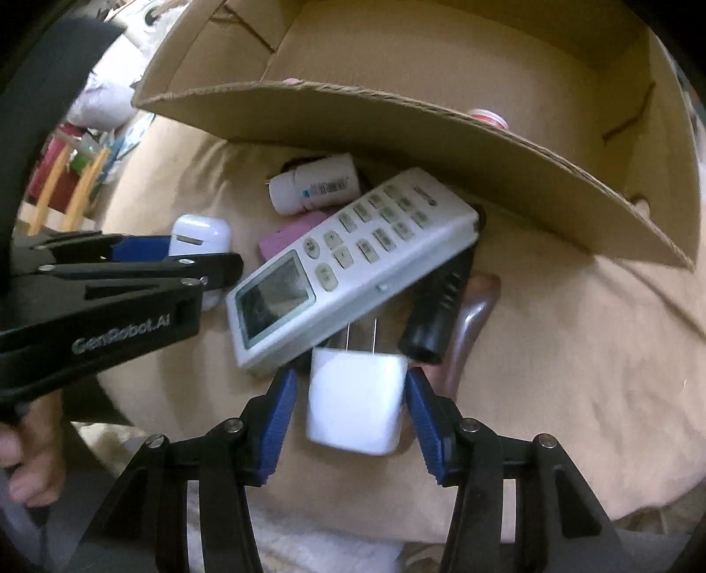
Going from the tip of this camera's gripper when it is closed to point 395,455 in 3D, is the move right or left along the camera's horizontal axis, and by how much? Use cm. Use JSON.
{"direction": "right", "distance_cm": 2.1}

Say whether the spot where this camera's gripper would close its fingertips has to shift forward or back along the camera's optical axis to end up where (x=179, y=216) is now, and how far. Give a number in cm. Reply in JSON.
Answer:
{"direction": "forward", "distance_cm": 3.0}

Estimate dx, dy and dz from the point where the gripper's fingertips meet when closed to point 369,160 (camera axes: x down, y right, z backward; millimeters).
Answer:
(-121, 9, -12)

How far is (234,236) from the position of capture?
5.88 inches

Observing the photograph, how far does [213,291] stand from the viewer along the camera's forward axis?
131 millimetres

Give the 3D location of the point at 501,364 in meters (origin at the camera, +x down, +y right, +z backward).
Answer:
(0.030, 0.076, -0.120)

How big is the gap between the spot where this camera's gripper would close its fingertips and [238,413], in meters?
0.07

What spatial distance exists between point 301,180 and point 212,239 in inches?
2.22

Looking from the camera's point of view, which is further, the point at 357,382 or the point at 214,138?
the point at 214,138

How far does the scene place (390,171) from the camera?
0.14 m

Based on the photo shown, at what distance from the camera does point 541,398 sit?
0.373 ft

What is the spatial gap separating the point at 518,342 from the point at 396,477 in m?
0.09

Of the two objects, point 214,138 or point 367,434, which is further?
point 214,138

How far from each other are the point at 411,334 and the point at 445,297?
2.1cm

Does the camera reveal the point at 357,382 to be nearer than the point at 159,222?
Yes

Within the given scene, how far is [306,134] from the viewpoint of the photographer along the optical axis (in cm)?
11.9

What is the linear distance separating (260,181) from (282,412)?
0.448ft

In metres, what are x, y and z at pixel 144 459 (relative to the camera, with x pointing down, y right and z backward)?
(0.043, -0.058, -0.050)

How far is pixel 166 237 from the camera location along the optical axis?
12.8 centimetres

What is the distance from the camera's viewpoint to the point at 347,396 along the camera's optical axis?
0.343 ft

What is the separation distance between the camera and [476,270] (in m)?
0.13

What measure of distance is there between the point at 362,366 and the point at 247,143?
169mm

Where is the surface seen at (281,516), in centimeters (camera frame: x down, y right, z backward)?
(12.9, -4.3, -12.4)

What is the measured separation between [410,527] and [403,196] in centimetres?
17.4

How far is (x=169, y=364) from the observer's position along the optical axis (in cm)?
14.6
